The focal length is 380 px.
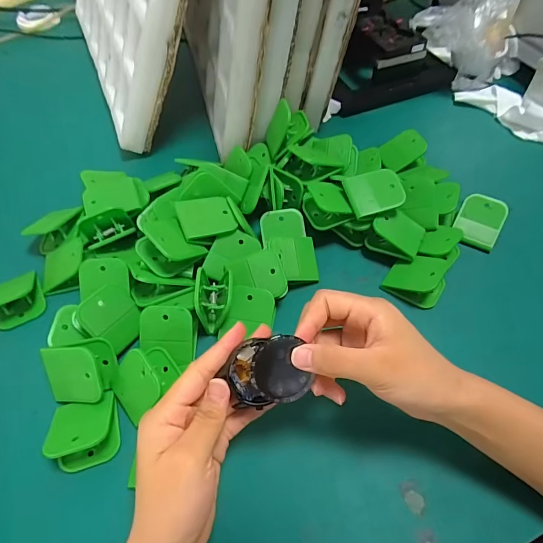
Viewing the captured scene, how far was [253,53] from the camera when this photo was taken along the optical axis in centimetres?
39.1

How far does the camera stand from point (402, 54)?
0.522m

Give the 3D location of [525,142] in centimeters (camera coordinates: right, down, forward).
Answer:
(33.9, -17.2, 49.6)

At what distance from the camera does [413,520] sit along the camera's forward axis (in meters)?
0.263

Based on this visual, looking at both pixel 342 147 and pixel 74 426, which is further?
pixel 342 147

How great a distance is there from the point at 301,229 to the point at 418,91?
34.8 centimetres

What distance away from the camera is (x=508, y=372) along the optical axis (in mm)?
470

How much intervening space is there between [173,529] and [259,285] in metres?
0.207

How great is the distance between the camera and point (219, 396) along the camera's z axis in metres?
0.239

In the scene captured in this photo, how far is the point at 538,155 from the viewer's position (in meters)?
0.485

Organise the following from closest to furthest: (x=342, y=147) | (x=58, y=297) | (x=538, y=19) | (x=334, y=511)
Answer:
(x=334, y=511) < (x=58, y=297) < (x=342, y=147) < (x=538, y=19)

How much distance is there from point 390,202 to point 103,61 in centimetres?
46.1

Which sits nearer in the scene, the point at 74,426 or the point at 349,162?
the point at 74,426

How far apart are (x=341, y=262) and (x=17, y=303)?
0.332 m

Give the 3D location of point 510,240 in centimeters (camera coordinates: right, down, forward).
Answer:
(29.5, -3.8, 45.2)

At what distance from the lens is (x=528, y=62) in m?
0.544

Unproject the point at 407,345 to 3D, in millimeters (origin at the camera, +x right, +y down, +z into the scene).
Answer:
(86, 47, 230)

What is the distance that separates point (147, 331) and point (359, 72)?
52.1 cm

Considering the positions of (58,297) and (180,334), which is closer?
(180,334)

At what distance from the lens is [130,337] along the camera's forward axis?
1.134 ft

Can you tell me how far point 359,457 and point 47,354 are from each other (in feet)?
0.883

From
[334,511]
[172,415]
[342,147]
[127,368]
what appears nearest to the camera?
[172,415]

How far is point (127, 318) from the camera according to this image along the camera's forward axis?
34.8 cm
